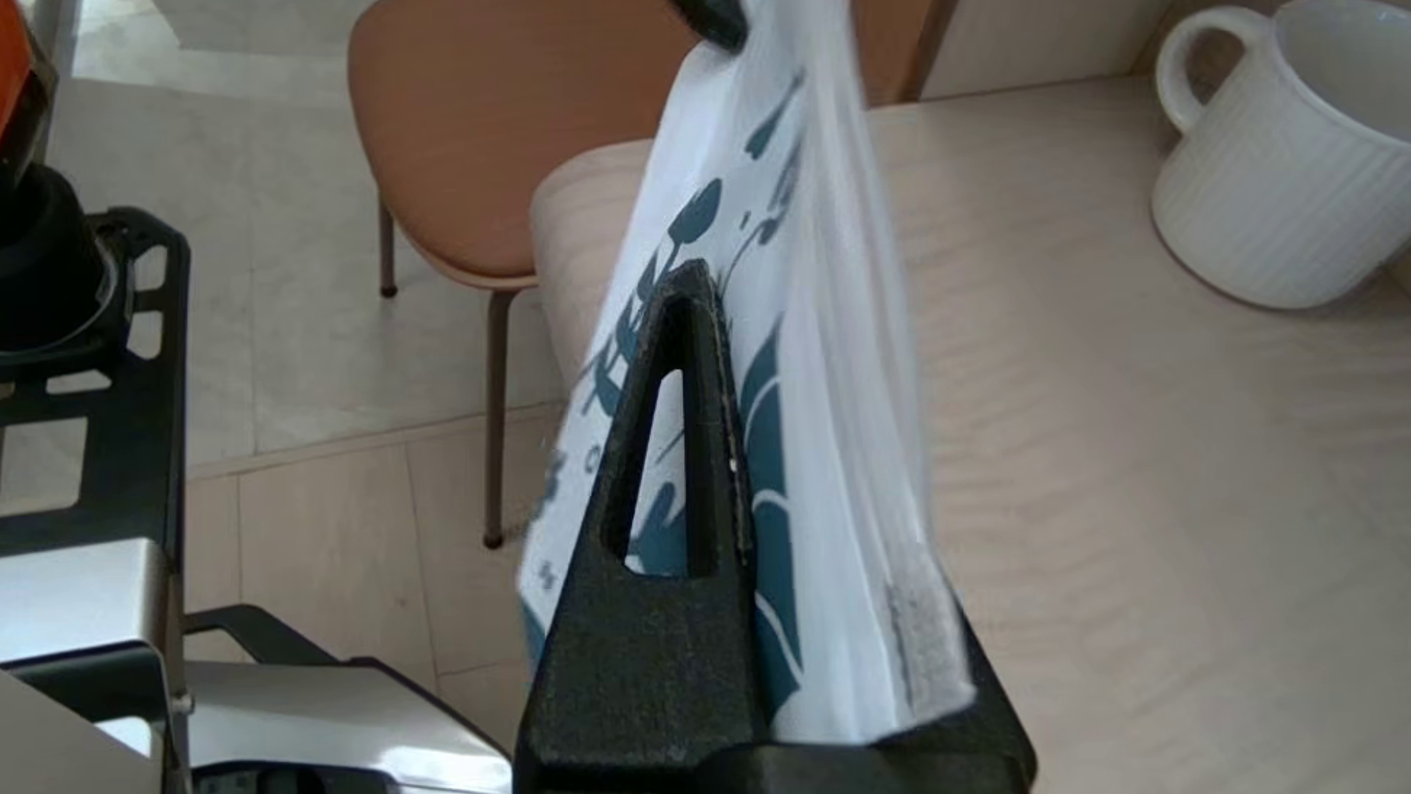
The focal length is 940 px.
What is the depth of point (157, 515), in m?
0.456
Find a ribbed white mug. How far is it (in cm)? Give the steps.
Pixel: (1357, 86)
Endpoints: (1203, 11), (1407, 242)
Size in the image = sqrt((1407 - 1203)^2 + (242 - 11)^2) = 308 px
Physical size ≈ 12.0 cm
Depth = focal length * physical size / size in the image = 940 * 12.0 / 308 = 36.6 cm
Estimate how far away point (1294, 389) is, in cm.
36.9
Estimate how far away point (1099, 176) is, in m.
0.434
